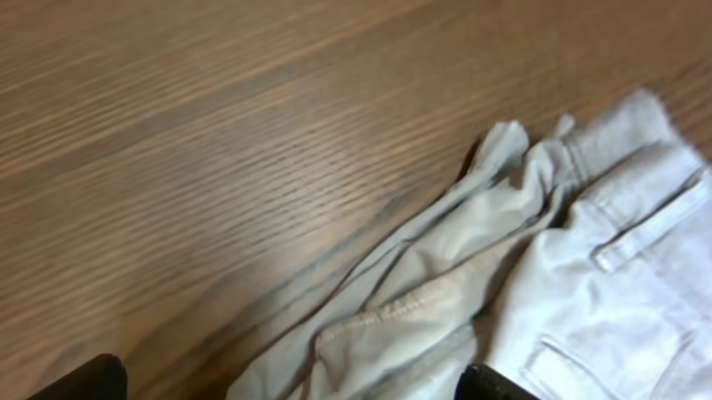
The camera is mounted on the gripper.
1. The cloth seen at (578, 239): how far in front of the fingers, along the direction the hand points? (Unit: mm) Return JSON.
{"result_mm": 126}
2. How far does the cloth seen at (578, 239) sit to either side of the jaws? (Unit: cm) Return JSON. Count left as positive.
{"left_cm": -14.1}
